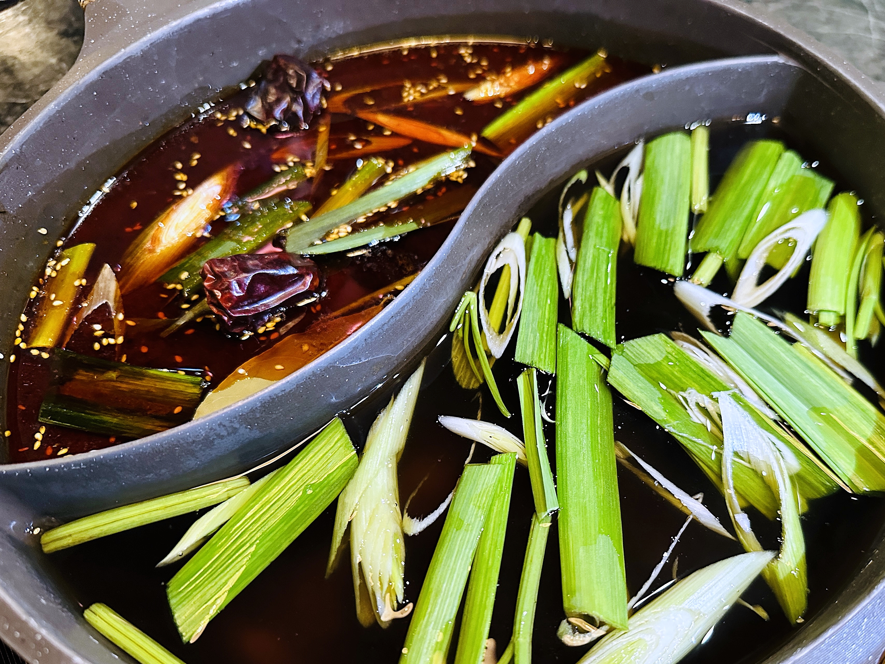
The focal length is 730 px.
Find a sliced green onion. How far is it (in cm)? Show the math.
Location: (589, 490)
Edges: (574, 333), (597, 626)
Span in the image = √((597 − 574)² + (626 − 333)²) = 294 px
Physical span ≈ 7.3 cm
Depth = focal length × physical span ÷ span in the image = 730 × 7.3 ÷ 294 = 18.1 cm
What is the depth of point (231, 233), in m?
0.221
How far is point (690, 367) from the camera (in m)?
0.200
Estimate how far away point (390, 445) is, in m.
0.191
